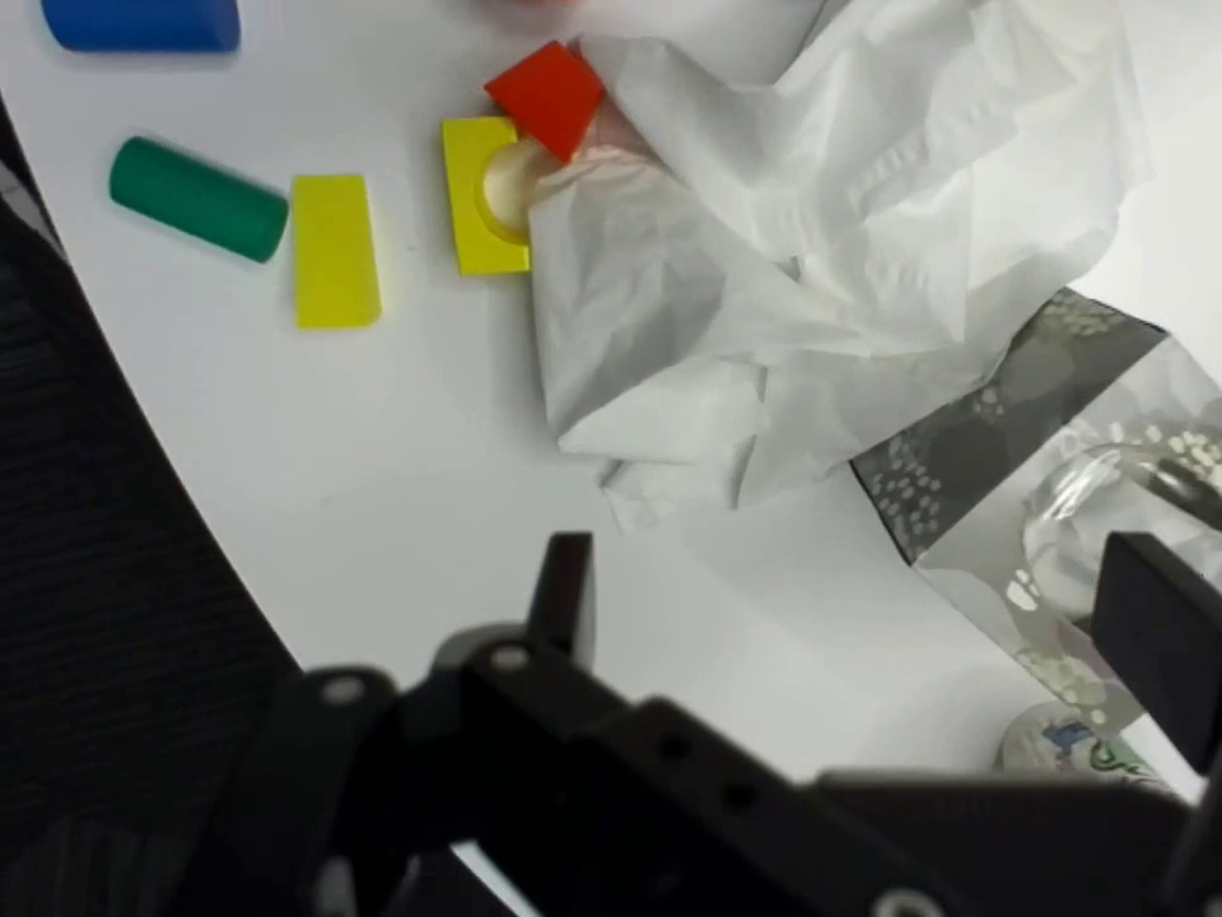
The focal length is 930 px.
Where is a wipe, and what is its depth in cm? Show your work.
Location: (798, 265)
Edge pixels: (535, 292), (1116, 211)
Apparent size = √((1116 − 535)² + (292 − 211)²) = 587 px
Physical size ≈ 24.5 cm
Distance from the camera = focal length × physical size / apparent size = 930 × 24.5 / 587 = 38.8 cm
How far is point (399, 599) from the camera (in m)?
0.460
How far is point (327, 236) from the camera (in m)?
0.386
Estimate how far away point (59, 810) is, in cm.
145.3
